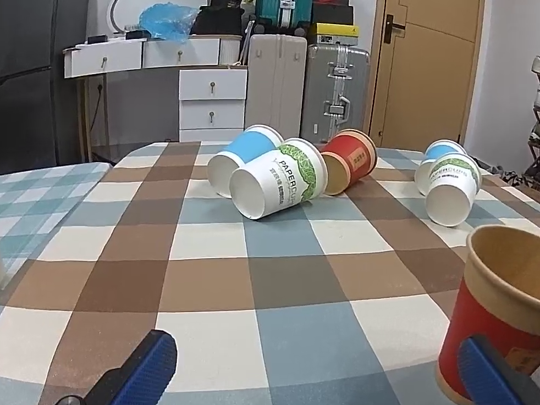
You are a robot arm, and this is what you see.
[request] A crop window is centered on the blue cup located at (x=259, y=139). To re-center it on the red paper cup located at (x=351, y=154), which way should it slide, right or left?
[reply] right
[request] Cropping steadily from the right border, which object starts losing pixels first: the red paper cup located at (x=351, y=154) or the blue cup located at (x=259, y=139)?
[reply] the red paper cup
